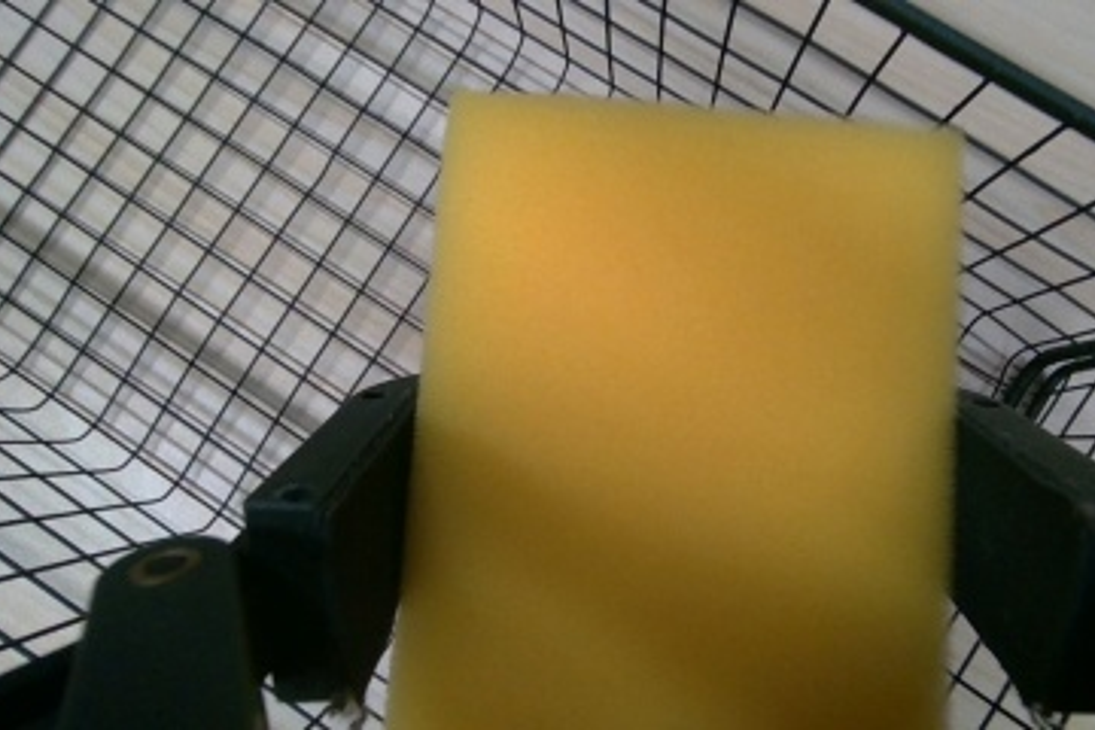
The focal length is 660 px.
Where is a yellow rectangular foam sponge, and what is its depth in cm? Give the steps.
Pixel: (676, 536)
Opposite edges: (418, 410), (950, 432)
Apparent span = √((950 - 418)² + (432 - 410)²) = 532 px
Physical span ≈ 6.6 cm
Depth = focal length · physical span / apparent span = 660 · 6.6 / 532 = 8.2 cm
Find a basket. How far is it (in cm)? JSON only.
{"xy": [202, 138], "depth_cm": 17.1}
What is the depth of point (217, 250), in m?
0.168
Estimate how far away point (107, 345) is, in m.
0.167
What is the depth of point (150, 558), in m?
0.062
